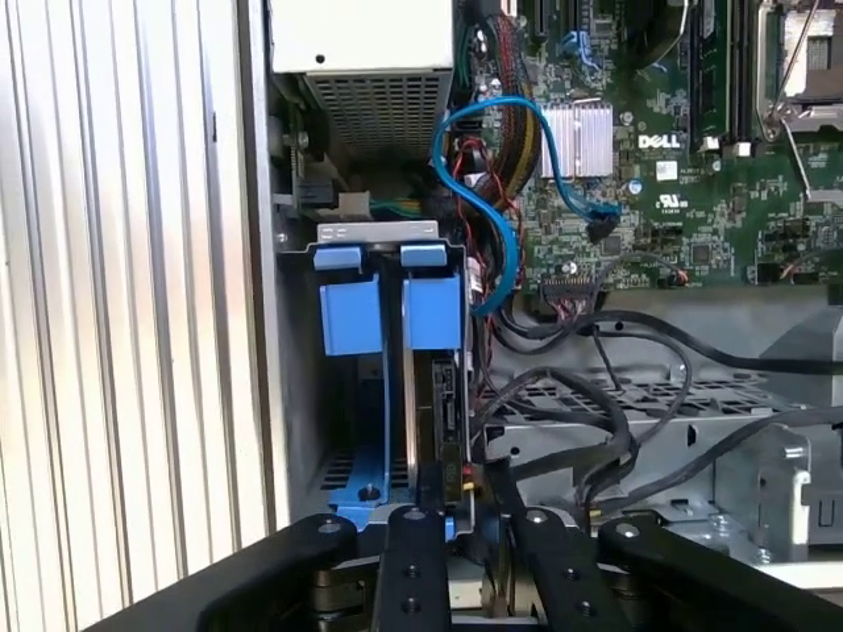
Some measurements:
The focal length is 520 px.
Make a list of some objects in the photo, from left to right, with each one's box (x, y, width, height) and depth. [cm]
1. black cable: [469, 213, 35, 71], 26.1 cm
2. black cable: [472, 367, 160, 114], 23.8 cm
3. black cable: [493, 309, 38, 47], 33.5 cm
4. black cable: [494, 298, 70, 43], 33.1 cm
5. green motherboard: [519, 0, 324, 292], 33.3 cm
6. black cable: [527, 309, 316, 66], 27.1 cm
7. silver heat sink: [541, 103, 73, 75], 31.8 cm
8. black cable: [582, 332, 111, 182], 25.3 cm
9. black cable: [586, 251, 102, 62], 32.6 cm
10. black cable: [594, 407, 249, 108], 22.6 cm

